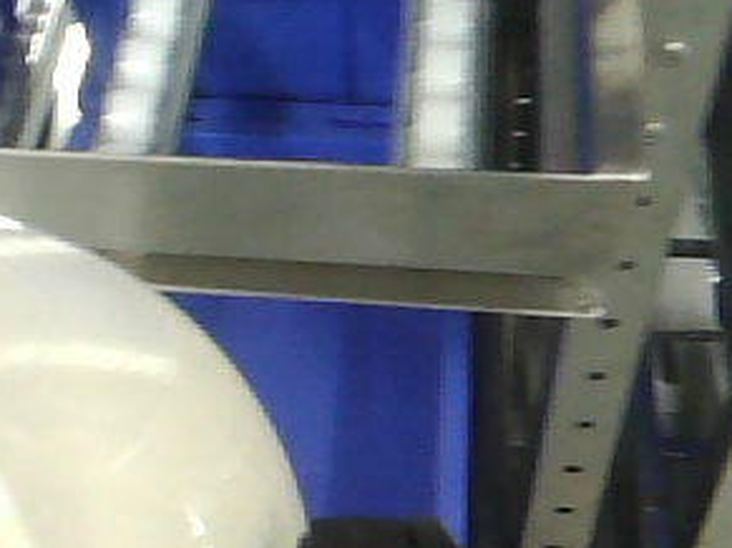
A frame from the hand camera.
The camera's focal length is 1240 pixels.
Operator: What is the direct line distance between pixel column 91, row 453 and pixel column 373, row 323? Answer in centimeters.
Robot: About 88.3 cm.
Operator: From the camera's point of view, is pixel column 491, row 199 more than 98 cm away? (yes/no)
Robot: No.
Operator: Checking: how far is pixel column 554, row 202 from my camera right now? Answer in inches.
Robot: About 22.2 in.
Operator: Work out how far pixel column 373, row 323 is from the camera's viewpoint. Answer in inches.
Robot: About 38.1 in.
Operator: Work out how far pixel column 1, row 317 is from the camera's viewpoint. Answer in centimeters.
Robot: About 9.0 cm.
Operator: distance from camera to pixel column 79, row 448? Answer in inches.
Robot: About 3.4 in.
